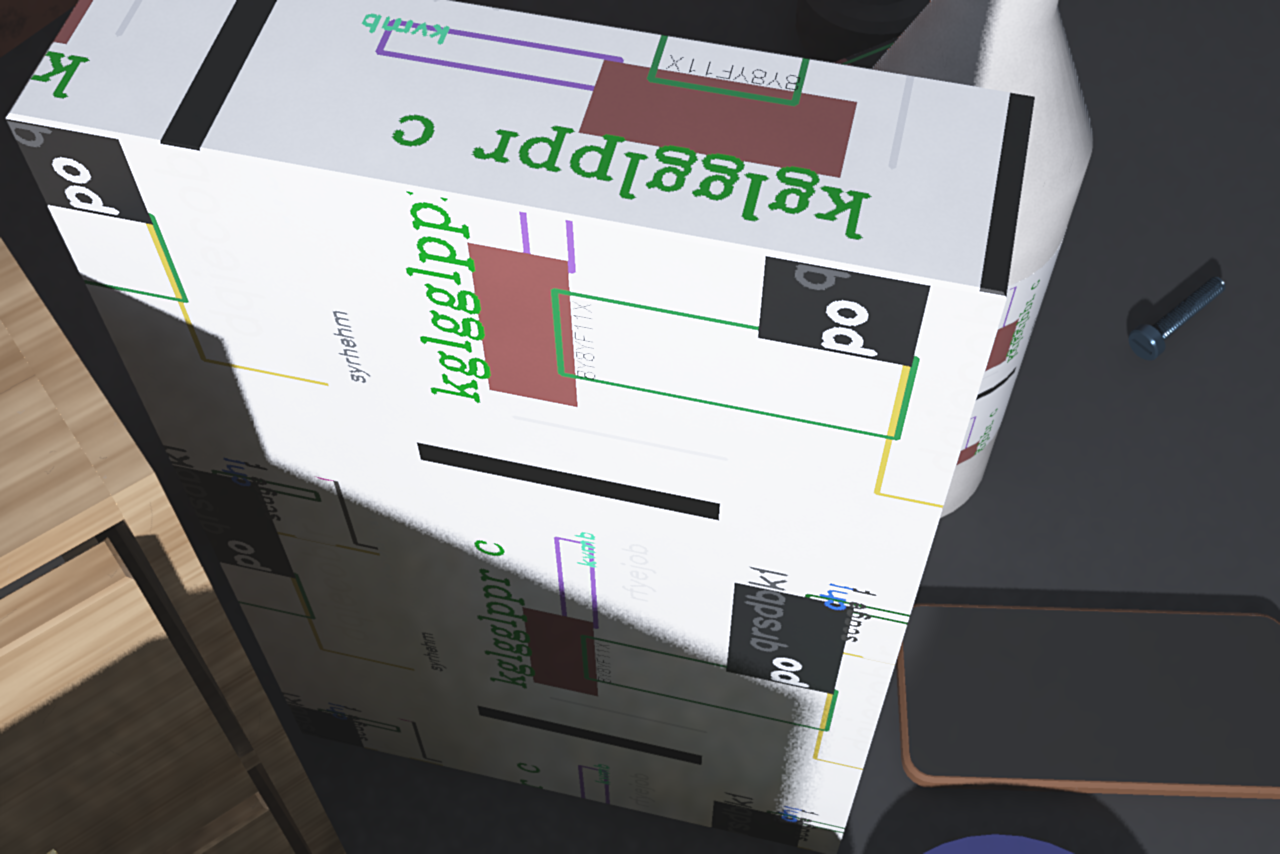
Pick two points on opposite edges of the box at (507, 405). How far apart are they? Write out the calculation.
Actual size ≈ 19.8 cm
Endpoints: (113, 341), (950, 478)
Size in the image = √((950 - 113)² + (478 - 341)²) = 848 px
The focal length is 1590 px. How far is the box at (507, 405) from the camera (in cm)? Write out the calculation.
Depth = focal length · actual size / size in the image = 1590 · 19.8 / 848 = 37.1 cm
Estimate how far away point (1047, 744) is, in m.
0.574
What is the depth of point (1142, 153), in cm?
73.9
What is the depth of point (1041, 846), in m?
0.537
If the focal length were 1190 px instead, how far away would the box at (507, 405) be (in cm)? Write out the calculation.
Depth = focal length · actual size / size in the image = 1190 · 19.8 / 848 = 27.8 cm
